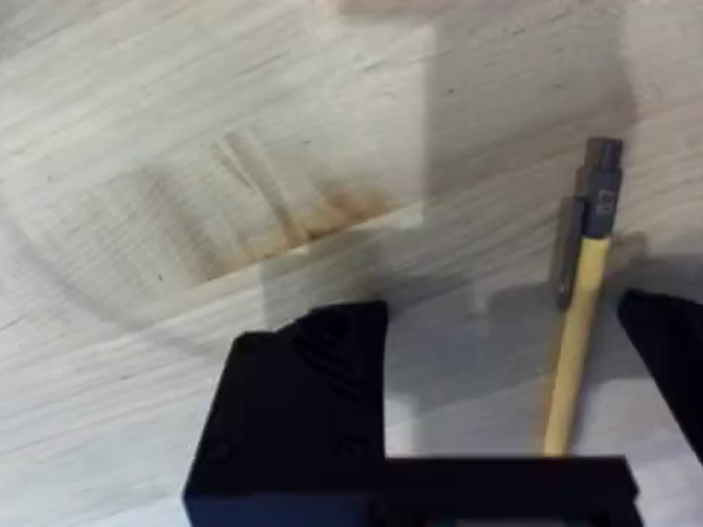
What distance is the yellow pen at (x=579, y=315) from the camera at?
Answer: 19.6 cm
What distance is the point at (x=570, y=347) from the camera at?
Answer: 20.3 cm
What distance is the point at (x=655, y=47) from the camera at?
Answer: 16.4 cm
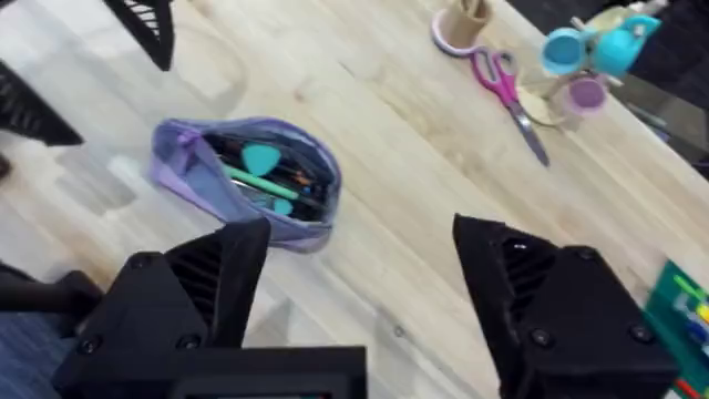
What distance is the point at (x=400, y=313) from the camera at?
Answer: 49.4 cm
What distance is the point at (x=687, y=87) from the camera at?
Answer: 205.3 cm
What distance is the point at (x=647, y=73) from the camera at?
Answer: 201.0 cm
